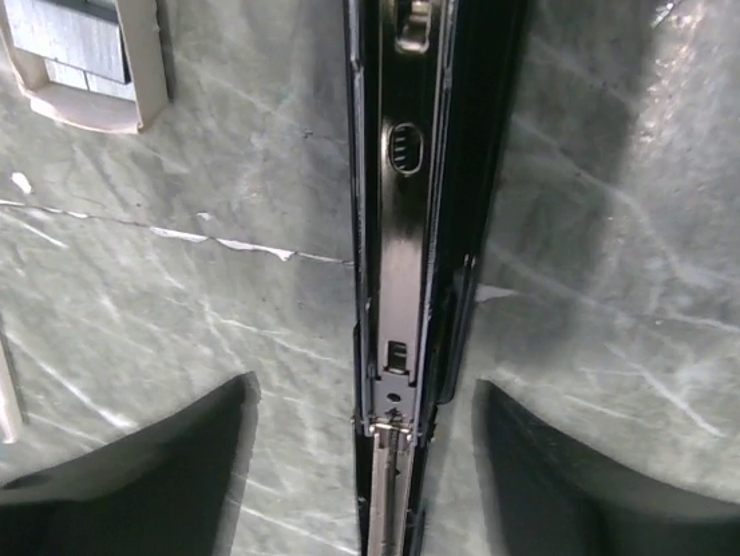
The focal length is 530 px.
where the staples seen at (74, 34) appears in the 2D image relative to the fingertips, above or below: Above.
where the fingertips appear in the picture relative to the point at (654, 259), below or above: Below.
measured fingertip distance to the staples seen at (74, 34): 108mm.
